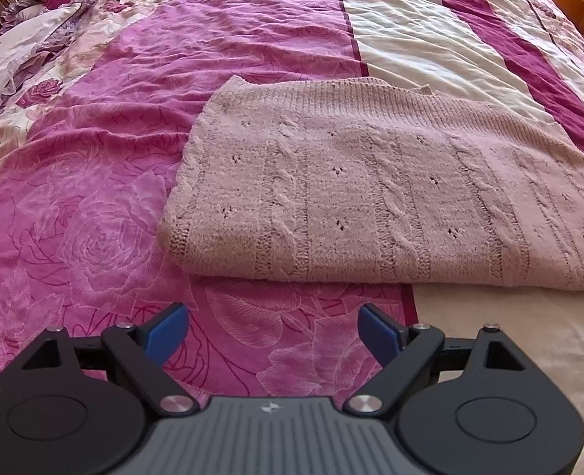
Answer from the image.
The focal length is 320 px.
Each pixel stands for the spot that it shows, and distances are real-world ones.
how far the spot at <454, 207> from the spot at <31, 181>
A rough figure will do. Reply in plain English.
Around 407mm.
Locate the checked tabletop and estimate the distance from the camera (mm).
I don't see any checked tabletop in this image.
